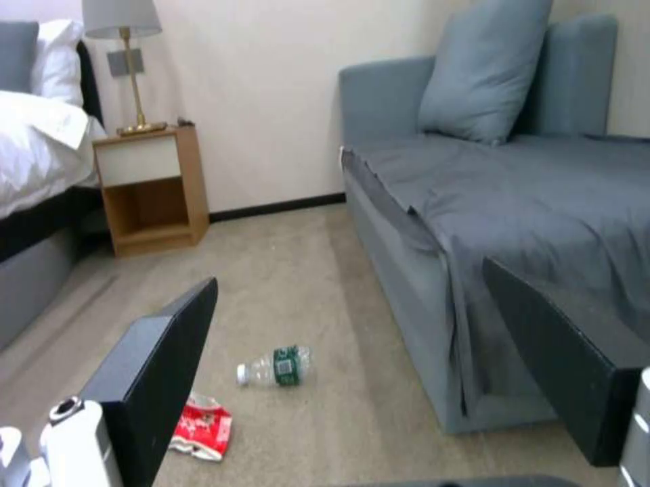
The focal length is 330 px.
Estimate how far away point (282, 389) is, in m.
0.780
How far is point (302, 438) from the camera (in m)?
0.659
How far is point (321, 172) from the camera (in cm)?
199.2
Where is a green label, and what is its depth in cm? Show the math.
Location: (285, 357)
Opposite edges: (273, 366), (298, 365)
Apparent size = √((298 − 273)² + (366 − 365)²) = 25 px
True size ≈ 5.8 cm
Depth = focal length × true size ÷ apparent size = 330 × 5.8 ÷ 25 = 76.6 cm
